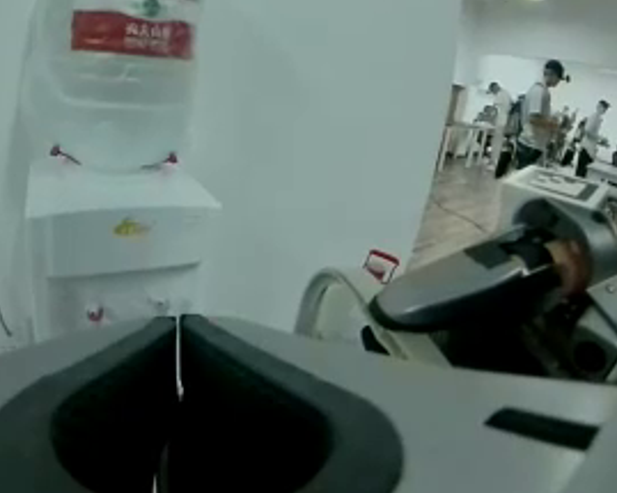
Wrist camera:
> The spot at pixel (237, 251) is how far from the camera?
96 centimeters
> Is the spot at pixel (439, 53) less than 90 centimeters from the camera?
No
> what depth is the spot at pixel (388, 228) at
145 centimeters
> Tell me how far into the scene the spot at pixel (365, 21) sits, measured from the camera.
91 centimeters
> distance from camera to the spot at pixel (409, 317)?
18 centimeters
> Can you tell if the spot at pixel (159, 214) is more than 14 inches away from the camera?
Yes
